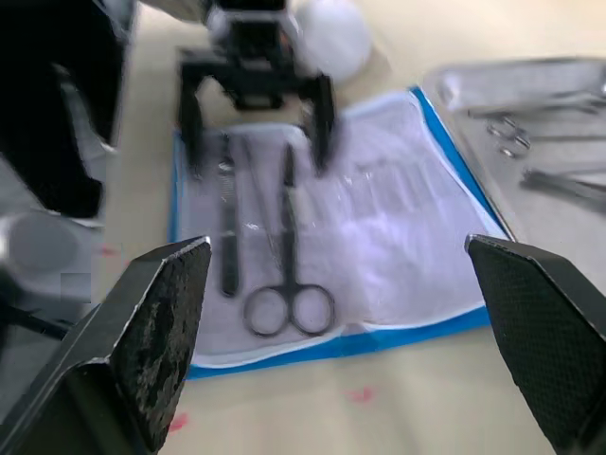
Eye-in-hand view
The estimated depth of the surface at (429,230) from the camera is 21.8 cm.
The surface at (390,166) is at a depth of 24.6 cm.
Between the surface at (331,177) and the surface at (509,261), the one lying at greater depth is the surface at (331,177).
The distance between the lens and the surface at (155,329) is 6.5 cm.
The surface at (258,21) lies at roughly 24.9 cm from the camera.
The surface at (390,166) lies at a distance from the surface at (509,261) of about 17.4 cm.
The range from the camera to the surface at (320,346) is 17.6 cm.
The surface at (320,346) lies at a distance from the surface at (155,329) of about 12.3 cm.
